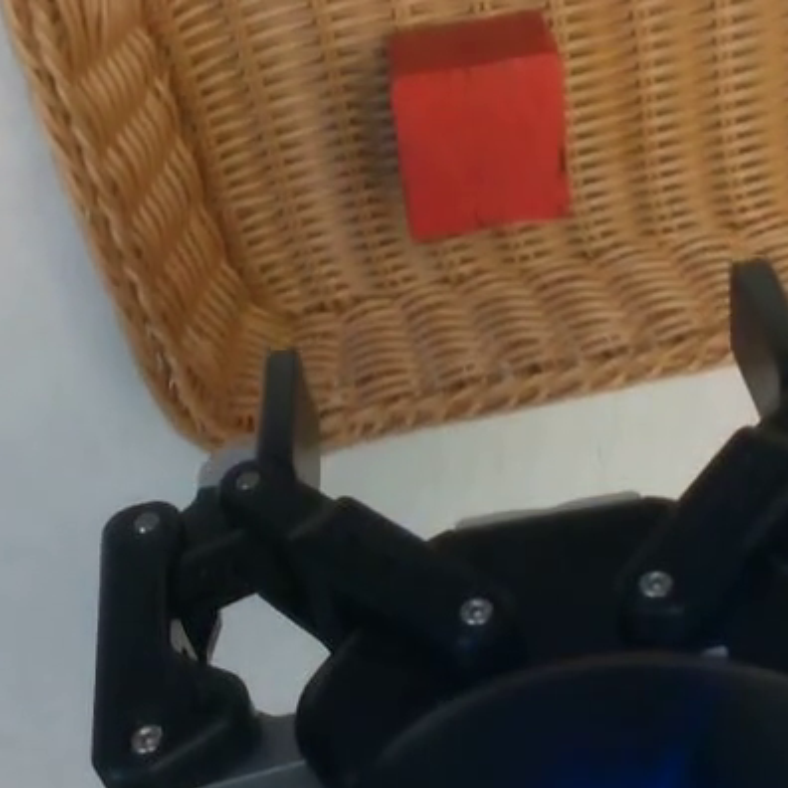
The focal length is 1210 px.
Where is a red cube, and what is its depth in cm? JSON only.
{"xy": [480, 124], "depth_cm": 35.6}
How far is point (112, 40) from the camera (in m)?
0.369
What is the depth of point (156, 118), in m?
0.392
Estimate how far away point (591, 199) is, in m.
0.424
